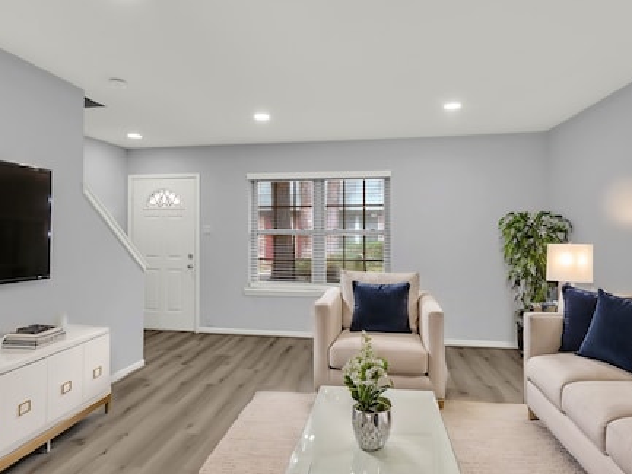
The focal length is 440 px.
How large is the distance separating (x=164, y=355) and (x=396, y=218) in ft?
9.89

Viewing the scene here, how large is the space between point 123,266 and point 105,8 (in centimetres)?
225

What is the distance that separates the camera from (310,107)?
13.0 ft

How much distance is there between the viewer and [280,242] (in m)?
5.54

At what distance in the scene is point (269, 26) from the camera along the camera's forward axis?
246 cm

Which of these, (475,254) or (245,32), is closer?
(245,32)

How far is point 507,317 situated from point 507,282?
1.31ft

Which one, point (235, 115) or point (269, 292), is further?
point (269, 292)

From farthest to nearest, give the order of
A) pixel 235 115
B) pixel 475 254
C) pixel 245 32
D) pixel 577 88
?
1. pixel 475 254
2. pixel 235 115
3. pixel 577 88
4. pixel 245 32

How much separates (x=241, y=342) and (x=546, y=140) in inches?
164

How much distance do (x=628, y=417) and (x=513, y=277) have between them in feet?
10.2

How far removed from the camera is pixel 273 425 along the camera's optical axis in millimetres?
2848

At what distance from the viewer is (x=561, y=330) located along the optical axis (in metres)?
2.97

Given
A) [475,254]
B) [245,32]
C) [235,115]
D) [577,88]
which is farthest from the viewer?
[475,254]

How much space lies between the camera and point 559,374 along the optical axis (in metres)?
2.51

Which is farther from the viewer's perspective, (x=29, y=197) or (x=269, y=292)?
(x=269, y=292)

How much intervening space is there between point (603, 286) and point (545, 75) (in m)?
1.88

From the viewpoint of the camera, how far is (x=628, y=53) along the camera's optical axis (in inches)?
112

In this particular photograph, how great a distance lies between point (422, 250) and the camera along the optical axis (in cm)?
512

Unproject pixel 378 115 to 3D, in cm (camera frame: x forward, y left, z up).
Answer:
(424, -60, 116)

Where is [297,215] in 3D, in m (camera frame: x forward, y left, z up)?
(5.50, 0.24, 0.27)

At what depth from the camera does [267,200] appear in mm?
5554

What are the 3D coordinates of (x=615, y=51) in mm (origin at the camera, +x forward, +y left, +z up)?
(2832, -1877, 1162)
